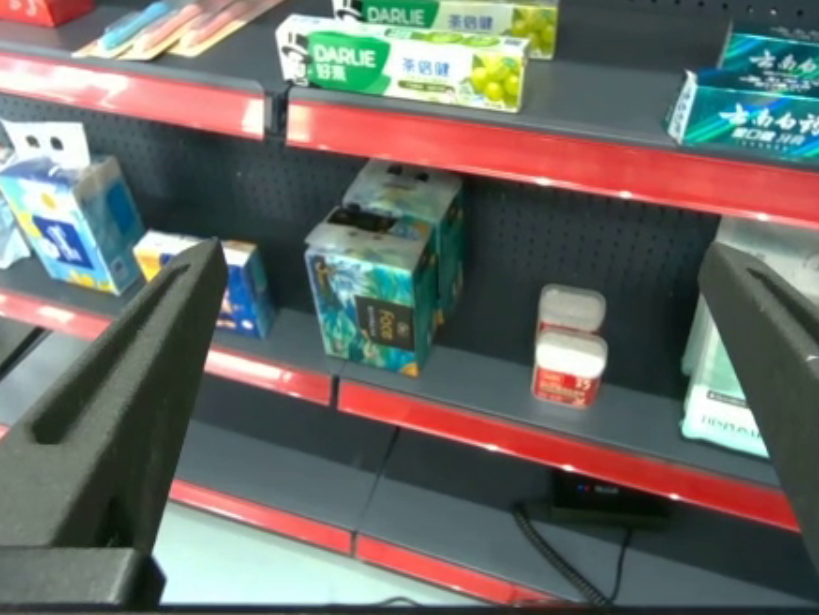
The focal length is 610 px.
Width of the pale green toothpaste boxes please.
57 millimeters.
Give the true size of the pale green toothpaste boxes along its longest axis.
216 millimeters.
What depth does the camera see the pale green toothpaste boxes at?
502 millimeters.
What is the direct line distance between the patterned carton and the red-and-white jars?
244 millimeters.
